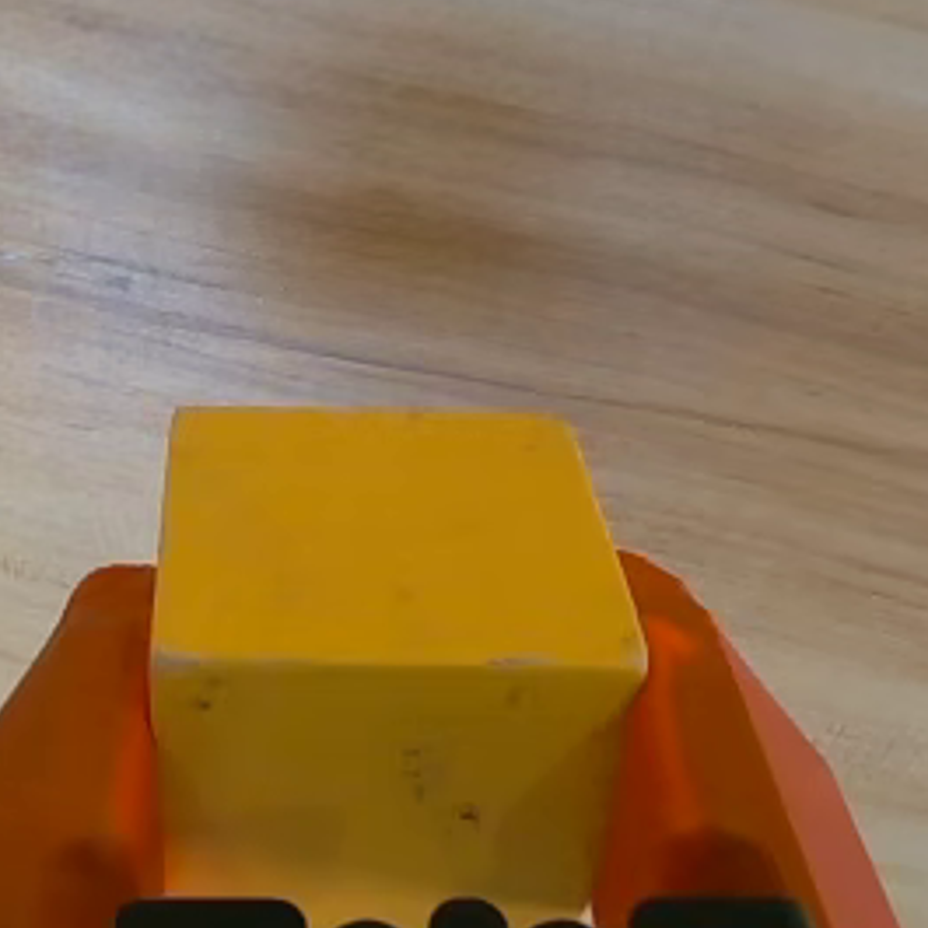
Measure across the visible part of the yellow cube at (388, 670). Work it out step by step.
Actual size ≈ 4.0 cm
Endpoints: (152, 670), (646, 670)
Size in the image = 646 - 152 = 494 px
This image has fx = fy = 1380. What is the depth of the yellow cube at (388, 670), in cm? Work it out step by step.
Distance = focal length × actual size / size in the image = 1380 × 4.0 / 494 = 11.2 cm
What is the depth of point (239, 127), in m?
0.209
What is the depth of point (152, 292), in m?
0.221
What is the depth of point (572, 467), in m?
0.133
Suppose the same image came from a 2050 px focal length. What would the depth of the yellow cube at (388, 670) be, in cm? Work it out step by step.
Distance = focal length × actual size / size in the image = 2050 × 4.0 / 494 = 16.6 cm
